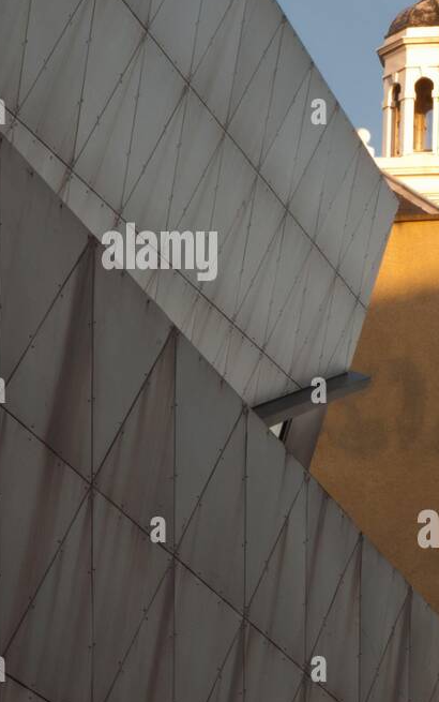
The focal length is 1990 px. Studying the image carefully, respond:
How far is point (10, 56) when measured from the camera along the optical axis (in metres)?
14.1

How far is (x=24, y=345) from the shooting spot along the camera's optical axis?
10266 mm

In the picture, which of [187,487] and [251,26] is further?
[251,26]

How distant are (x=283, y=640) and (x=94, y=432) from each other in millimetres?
3986

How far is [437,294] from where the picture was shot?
103ft

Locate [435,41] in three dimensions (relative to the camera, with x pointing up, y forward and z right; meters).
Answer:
(10.72, 68.95, 7.48)

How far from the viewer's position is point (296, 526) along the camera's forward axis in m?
15.0

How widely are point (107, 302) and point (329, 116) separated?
34.5 feet

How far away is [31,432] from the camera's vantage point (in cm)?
1039

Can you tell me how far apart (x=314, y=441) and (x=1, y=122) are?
33.0ft

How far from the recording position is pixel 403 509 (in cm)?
3100

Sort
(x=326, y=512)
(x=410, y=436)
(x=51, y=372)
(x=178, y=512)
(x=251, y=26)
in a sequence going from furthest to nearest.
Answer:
(x=410, y=436)
(x=251, y=26)
(x=326, y=512)
(x=178, y=512)
(x=51, y=372)

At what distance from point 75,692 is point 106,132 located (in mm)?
6270

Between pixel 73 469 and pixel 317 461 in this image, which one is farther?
pixel 317 461

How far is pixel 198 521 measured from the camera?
42.4 ft

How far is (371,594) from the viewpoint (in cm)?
1707

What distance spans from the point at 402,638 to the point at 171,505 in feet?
19.9

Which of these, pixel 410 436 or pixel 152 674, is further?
pixel 410 436

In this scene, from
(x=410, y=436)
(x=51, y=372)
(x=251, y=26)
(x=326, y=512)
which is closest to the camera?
(x=51, y=372)

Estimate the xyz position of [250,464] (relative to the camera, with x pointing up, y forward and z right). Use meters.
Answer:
(-0.80, 14.00, 0.21)

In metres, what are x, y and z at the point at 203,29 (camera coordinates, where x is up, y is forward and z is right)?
(2.89, 17.81, -0.14)

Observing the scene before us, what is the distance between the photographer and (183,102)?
1765 cm

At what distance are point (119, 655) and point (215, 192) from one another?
7953mm
